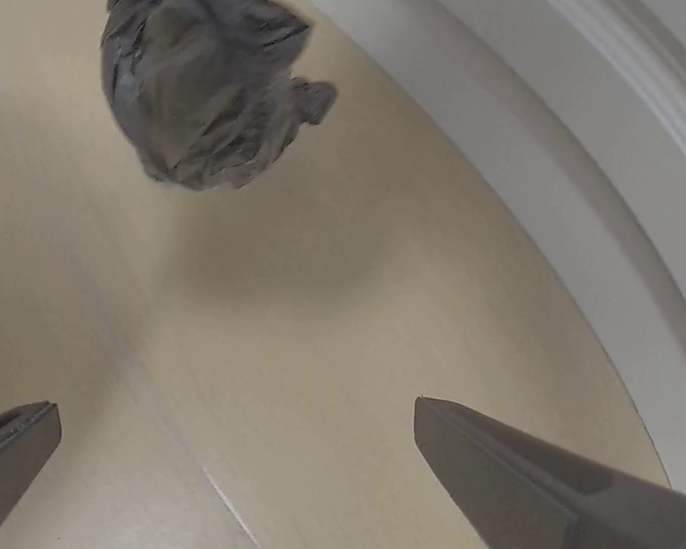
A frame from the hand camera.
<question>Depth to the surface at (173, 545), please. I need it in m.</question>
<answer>Roughly 0.173 m from the viewpoint.</answer>
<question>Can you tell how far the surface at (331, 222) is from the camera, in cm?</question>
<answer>Somewhere near 24.4 cm.</answer>
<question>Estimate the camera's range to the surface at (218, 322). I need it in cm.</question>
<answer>20.8 cm or so.</answer>
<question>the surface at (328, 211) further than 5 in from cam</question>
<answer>Yep</answer>
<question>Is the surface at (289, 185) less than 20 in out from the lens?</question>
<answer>Yep</answer>
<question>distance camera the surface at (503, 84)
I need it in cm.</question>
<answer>Maybe 21.8 cm.</answer>
